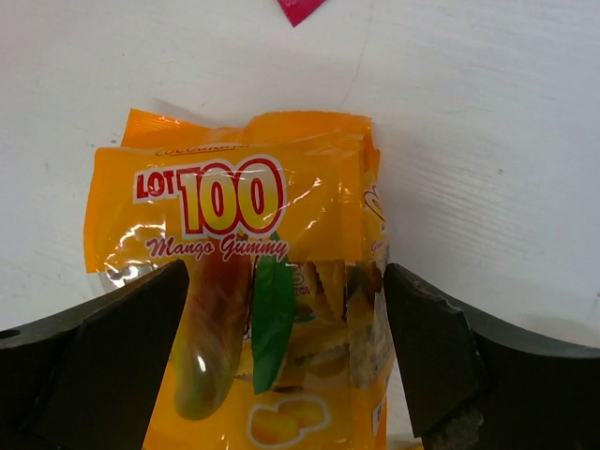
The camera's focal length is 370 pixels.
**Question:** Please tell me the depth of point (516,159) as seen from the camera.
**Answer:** 17cm

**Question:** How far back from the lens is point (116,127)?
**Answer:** 21cm

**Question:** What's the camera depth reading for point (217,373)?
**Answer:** 15cm

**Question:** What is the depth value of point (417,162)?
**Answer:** 18cm

